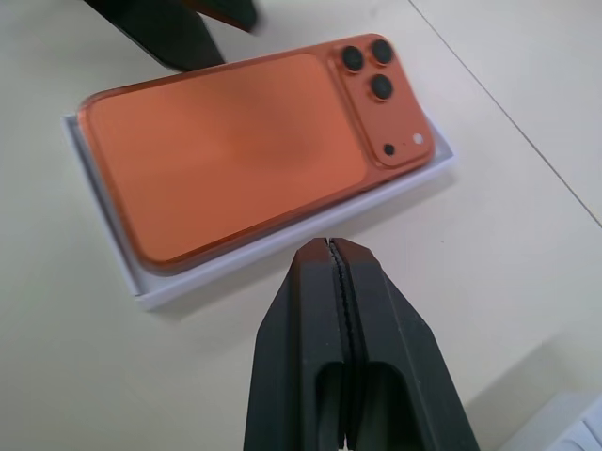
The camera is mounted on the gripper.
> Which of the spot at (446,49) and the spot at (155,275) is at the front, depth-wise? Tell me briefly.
The spot at (155,275) is in front.
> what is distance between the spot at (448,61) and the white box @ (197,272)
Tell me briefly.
Best guess: 232 mm.
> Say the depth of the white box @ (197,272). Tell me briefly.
Approximately 152 mm.
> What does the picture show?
An orange smartphone lies face down in a shallow white tray on a pale surface, with dark gripper fingers in the foreground and part of a white object at the lower right.
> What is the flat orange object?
It's a smartphone, seen from the back.
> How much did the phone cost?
I can't tell the phone's price from the photo.
